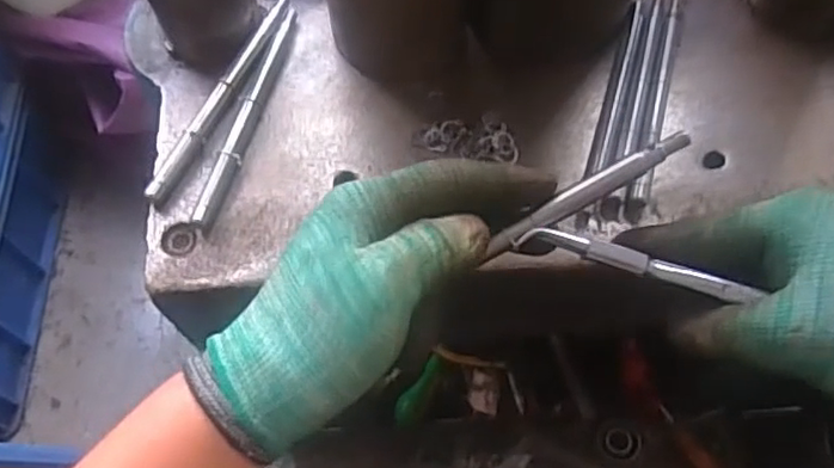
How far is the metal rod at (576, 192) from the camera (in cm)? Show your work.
Endpoints: (486, 248), (689, 135)
True size ≈ 10.3 cm
Apparent size = sqrt((689 - 486)^2 + (248 - 135)^2) = 232 px
Focal length ≈ 730 px
Depth = focal length * true size / apparent size = 730 * 10.3 / 232 = 32.4 cm
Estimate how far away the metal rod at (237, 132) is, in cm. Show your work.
Endpoints: (294, 8), (198, 228)
True size ≈ 15.0 cm
Apparent size = sqrt((294 - 198)^2 + (228 - 8)^2) = 240 px
Depth = focal length * true size / apparent size = 730 * 15.0 / 240 = 45.6 cm
